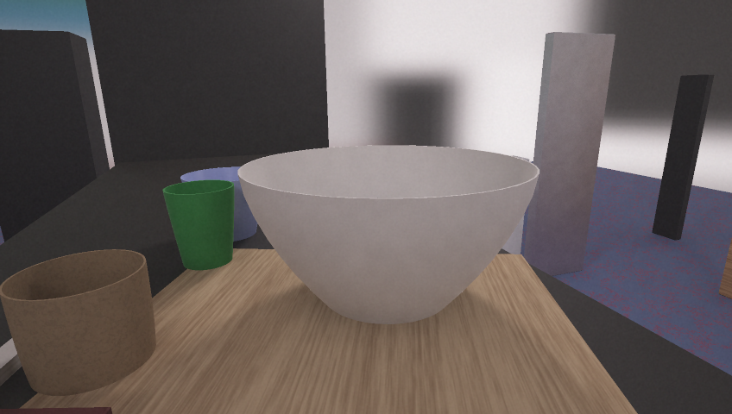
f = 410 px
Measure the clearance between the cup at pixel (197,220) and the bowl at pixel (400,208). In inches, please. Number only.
2.1
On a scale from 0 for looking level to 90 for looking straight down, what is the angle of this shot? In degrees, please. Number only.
16
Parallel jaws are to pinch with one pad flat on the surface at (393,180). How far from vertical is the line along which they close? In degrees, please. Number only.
66
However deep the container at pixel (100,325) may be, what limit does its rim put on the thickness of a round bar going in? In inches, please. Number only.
2.9
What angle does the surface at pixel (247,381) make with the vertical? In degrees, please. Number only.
90
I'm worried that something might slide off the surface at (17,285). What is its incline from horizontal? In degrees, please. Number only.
90
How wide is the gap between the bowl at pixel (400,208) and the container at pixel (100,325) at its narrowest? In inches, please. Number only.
3.0
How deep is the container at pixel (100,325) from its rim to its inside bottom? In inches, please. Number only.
2.3
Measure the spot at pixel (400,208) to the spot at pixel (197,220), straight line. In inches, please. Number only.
9.7
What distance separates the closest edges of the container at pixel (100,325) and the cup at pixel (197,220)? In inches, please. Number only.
3.8
